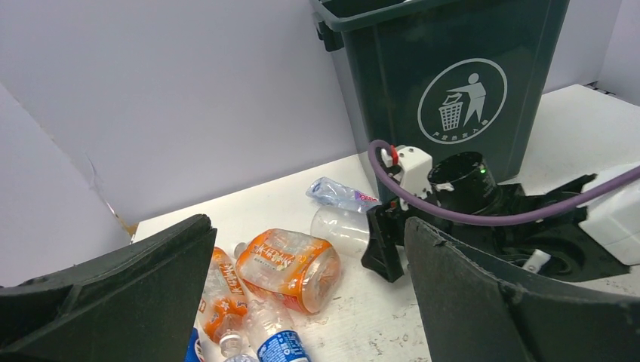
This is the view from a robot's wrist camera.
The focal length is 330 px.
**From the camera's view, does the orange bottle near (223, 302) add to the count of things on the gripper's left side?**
Yes

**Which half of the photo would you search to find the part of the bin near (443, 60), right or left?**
Right

